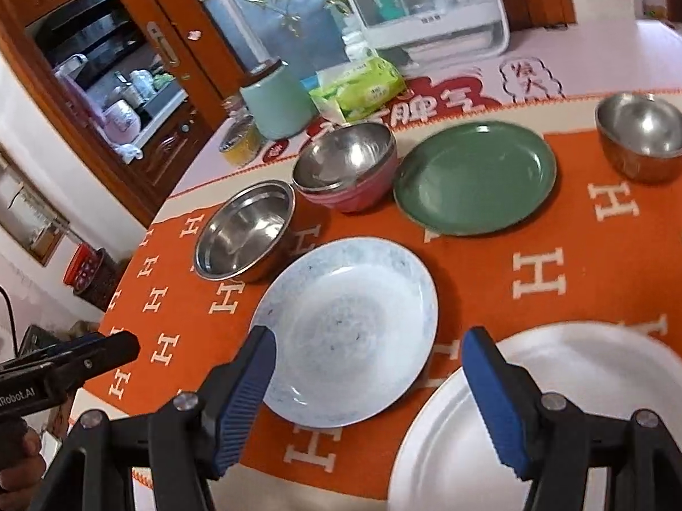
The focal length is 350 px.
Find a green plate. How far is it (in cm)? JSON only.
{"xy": [476, 178], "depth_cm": 35.9}
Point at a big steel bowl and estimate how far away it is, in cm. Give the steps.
Position in the image: (331, 167)
Edges: (293, 183), (397, 157)
Span in the image = √((397 − 293)² + (183 − 157)²) = 107 px
Real span ≈ 11.8 cm
Depth = focal length × real span ÷ span in the image = 350 × 11.8 ÷ 107 = 38.6 cm
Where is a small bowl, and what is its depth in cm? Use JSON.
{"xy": [647, 137], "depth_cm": 26.6}
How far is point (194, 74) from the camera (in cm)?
80.7
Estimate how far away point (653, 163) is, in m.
0.234
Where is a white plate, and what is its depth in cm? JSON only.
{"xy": [457, 502], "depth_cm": 18.0}
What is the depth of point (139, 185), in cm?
124.4
